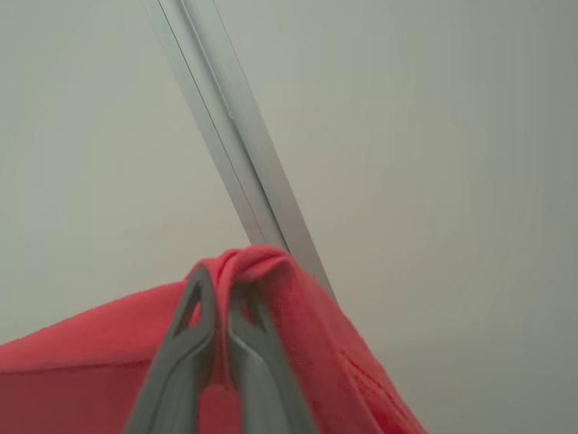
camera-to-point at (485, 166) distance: 38.4 cm
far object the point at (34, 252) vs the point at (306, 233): the point at (34, 252)
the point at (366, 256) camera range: 43.5 cm
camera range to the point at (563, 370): 41.2 cm
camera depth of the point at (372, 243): 42.9 cm
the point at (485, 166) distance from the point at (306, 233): 18.0 cm
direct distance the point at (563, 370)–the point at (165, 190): 47.5 cm
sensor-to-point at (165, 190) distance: 47.8 cm
